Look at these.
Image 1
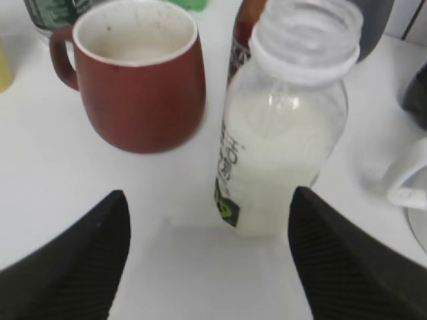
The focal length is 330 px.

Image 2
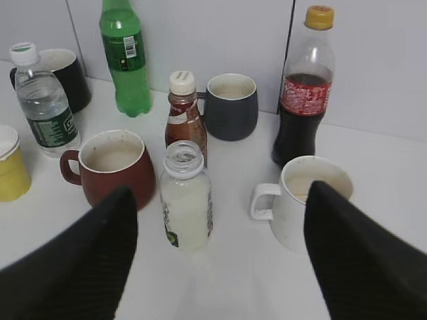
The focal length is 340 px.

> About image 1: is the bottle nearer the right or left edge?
Right
